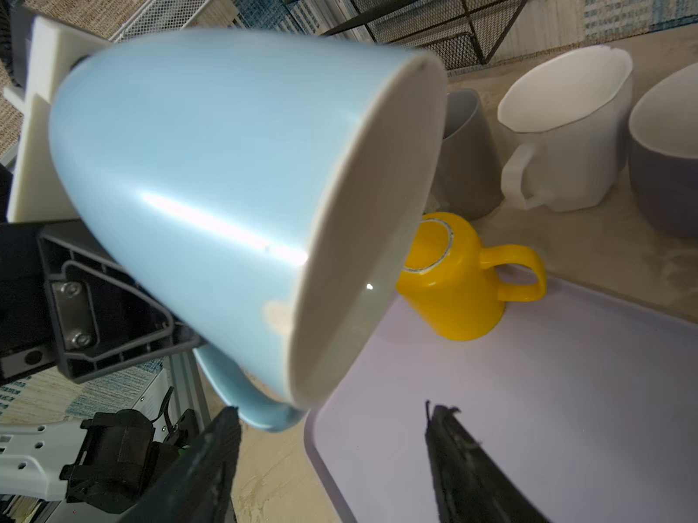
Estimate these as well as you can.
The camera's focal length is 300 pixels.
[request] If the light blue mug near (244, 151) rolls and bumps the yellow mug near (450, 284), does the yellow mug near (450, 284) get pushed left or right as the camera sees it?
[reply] right
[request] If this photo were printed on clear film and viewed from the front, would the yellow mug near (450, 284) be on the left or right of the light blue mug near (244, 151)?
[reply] right
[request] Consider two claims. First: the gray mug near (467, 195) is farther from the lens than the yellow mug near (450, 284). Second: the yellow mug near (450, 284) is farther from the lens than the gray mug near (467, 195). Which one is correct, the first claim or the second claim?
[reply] the first claim
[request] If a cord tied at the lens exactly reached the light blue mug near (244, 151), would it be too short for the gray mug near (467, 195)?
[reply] yes
